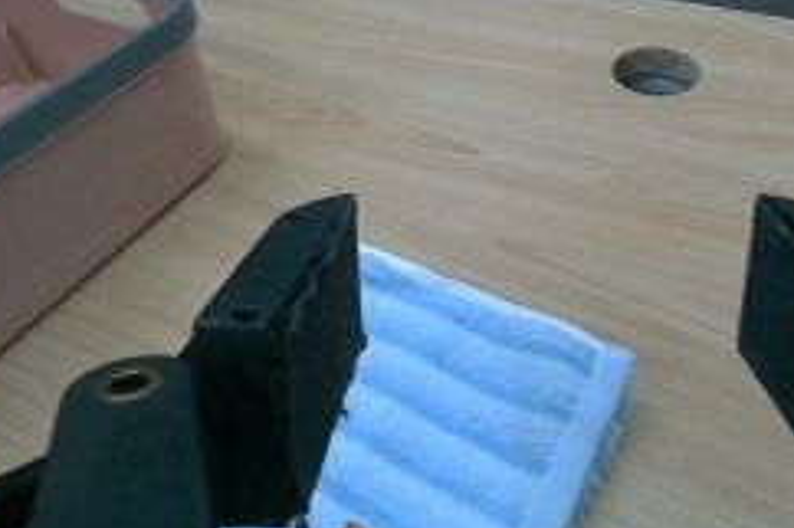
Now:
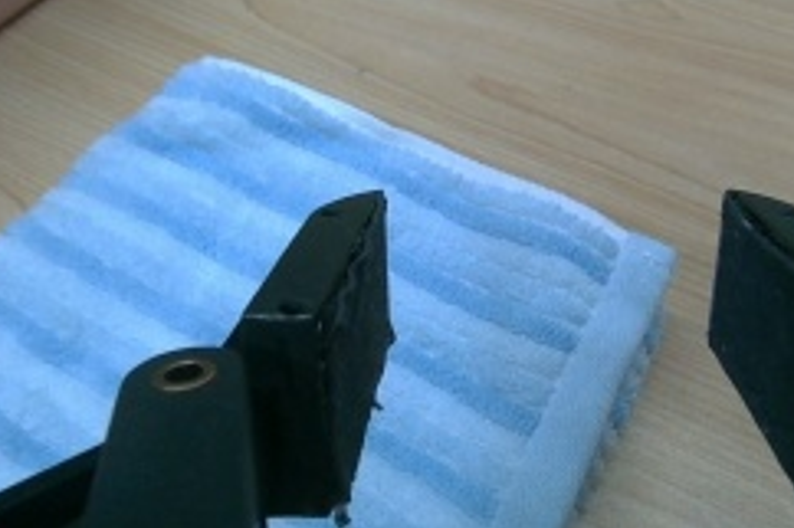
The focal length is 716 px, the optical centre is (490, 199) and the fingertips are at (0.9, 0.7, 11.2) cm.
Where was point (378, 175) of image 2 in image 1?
[437, 310]
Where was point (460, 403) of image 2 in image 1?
[498, 459]
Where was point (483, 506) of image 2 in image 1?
[515, 520]
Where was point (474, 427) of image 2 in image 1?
[507, 473]
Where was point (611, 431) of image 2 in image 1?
[597, 474]
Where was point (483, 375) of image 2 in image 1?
[512, 439]
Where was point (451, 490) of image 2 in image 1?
[492, 511]
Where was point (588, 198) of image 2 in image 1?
[578, 321]
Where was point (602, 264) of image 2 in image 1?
[586, 364]
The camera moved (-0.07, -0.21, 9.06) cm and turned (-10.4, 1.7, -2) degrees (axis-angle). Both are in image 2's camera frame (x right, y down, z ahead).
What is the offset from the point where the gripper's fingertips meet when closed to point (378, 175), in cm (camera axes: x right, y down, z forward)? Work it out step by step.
Match in image 1: (437, 310)
Lens distortion: small
Without the rotation = (437, 310) rotated by (10.4, -1.7, 2) degrees = (415, 177)
Parallax in x = 415 − 378 = 37 px
Pixels from centre = 415 − 490 = -75 px
Depth = (focal length × move right − pixels from centre × move ahead) ÷ parallax = (716 × (-0.07) − (-75) × 9.06) ÷ 37 = (-50.12 − (-679.5)) ÷ 37 = 629.38 ÷ 37 = 17.0 cm
Right of the camera = (x − centre x) × depth ÷ focal length = (378 − 490) × 17.0 ÷ 716 = -2.7 cm
Down from the camera = (y − centre y) × depth ÷ focal length = (175 − 199) × 17.0 ÷ 716 = -0.6 cm
Offset = (right, down, depth) − fingertips = (-2.7, -0.6, 17.0) − (0.9, 0.7, 11.2) = (-3.6, -1.3, 5.8) cm
If I closed now, would that point be between the fingertips? no
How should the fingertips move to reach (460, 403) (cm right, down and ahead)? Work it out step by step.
Match in image 1: (498, 459)
Lens distortion: small
Without the rotation = (498, 459) rotated by (10.4, -1.7, 2) degrees = (470, 319)
Parallax in y = 319 − 403 = -84 px
Pixels from centre = 319 − 199 = 120 px
Depth = (focal length × move down − pixels from centre × move ahead) ÷ parallax = (716 × (-0.21) − 120 × 9.06) ÷ (-84) = (-150.36 − 1087.2) ÷ (-84) = -1237.56 ÷ (-84) = 14.7 cm
Right of the camera = (x − centre x) × depth ÷ focal length = (460 − 490) × 14.7 ÷ 716 = -0.6 cm
Down from the camera = (y − centre y) × depth ÷ focal length = (403 − 199) × 14.7 ÷ 716 = 4.2 cm
Offset = (right, down, depth) − fingertips = (-0.6, 4.2, 14.7) − (0.9, 0.7, 11.2) = (-1.5, 3.5, 3.5) cm
If I closed now, would that point be between the fingertips? no
